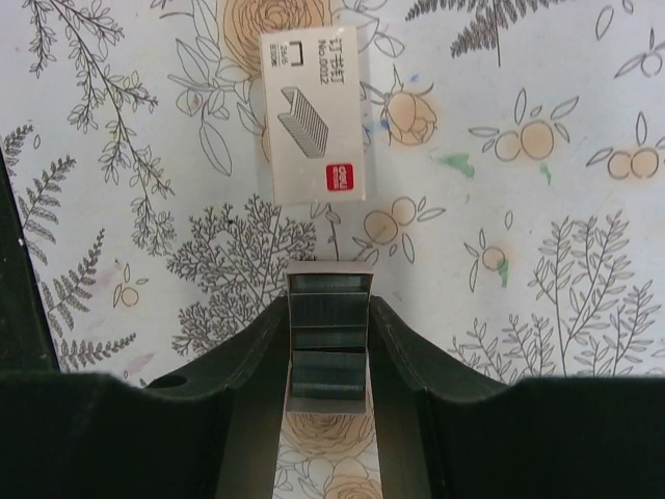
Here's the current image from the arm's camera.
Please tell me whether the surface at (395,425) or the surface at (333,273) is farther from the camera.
In this photo, of the surface at (395,425) and the surface at (333,273), the more distant one is the surface at (333,273).
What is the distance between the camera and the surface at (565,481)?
In this image, the depth of the surface at (565,481) is roughly 29 mm.
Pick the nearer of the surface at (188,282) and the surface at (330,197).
Between the surface at (188,282) and the surface at (330,197), the lens is nearest to the surface at (330,197).
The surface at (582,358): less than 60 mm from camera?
No.
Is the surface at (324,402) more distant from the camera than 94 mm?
Yes.
